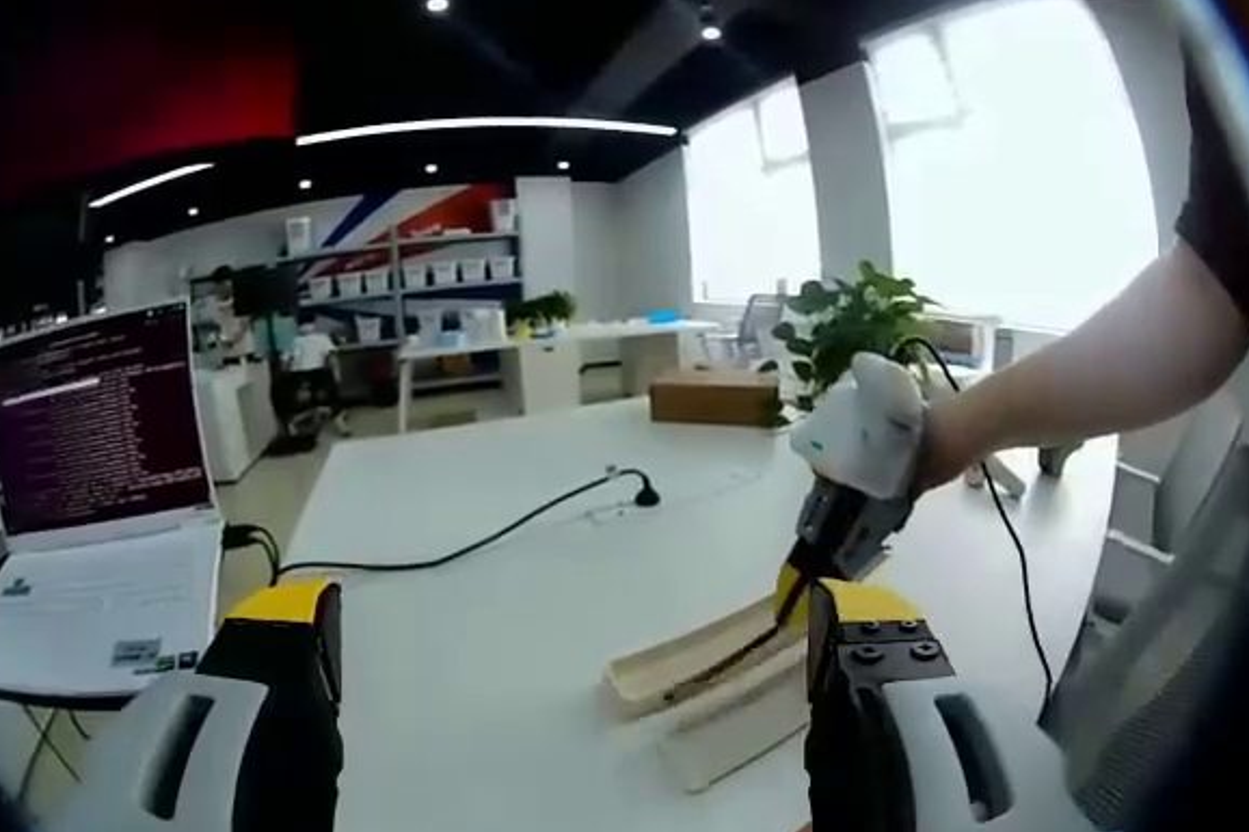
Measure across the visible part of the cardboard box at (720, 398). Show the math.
True size ≈ 27.7 cm
Opposite edges: (651, 398), (776, 398)
Apparent size = 776 − 651 = 125 px
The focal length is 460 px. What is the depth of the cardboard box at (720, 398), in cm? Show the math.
Depth = focal length × true size ÷ apparent size = 460 × 27.7 ÷ 125 = 101.9 cm
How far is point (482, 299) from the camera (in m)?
5.449
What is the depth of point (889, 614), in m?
0.080
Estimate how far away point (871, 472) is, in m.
0.223
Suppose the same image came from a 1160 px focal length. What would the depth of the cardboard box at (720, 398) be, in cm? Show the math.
Depth = focal length × true size ÷ apparent size = 1160 × 27.7 ÷ 125 = 257.1 cm
